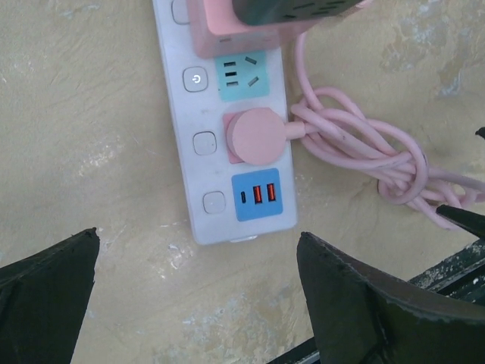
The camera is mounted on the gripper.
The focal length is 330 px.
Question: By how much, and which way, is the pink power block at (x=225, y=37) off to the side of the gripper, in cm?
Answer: right by 1.3 cm

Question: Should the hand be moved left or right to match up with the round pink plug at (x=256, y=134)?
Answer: right

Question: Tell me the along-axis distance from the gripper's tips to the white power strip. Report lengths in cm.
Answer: 6.7 cm

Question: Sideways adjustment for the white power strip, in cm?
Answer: right by 2.6 cm

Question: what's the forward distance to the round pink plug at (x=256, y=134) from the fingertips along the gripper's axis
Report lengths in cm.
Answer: 8.0 cm

